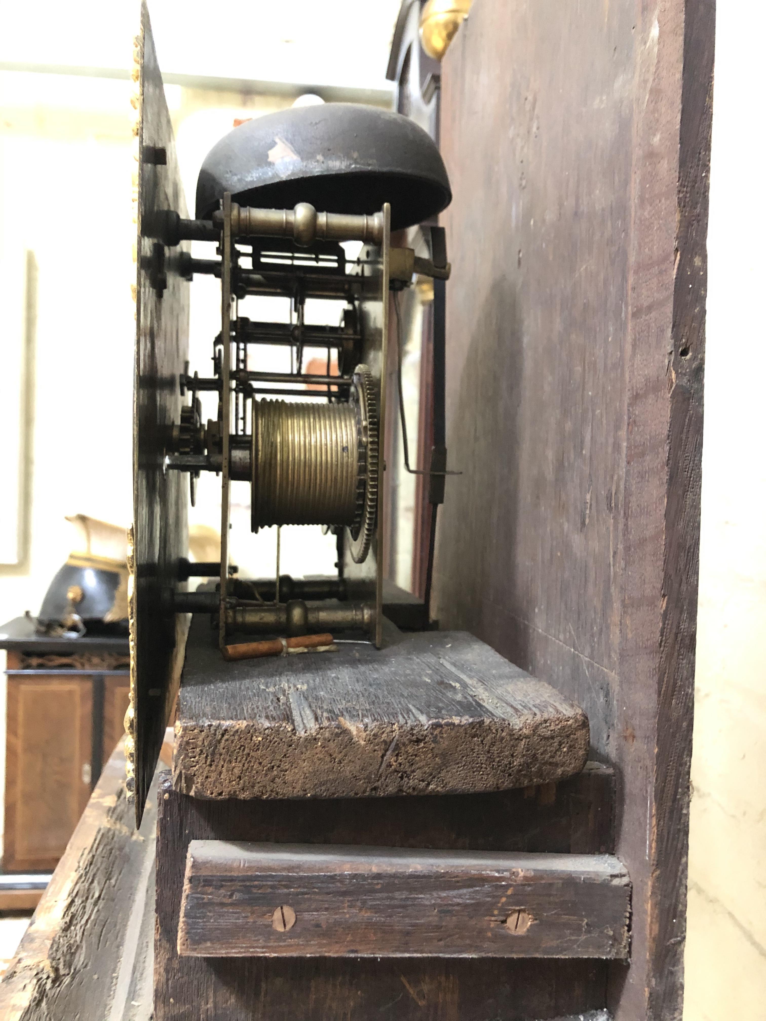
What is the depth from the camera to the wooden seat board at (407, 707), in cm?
23.5
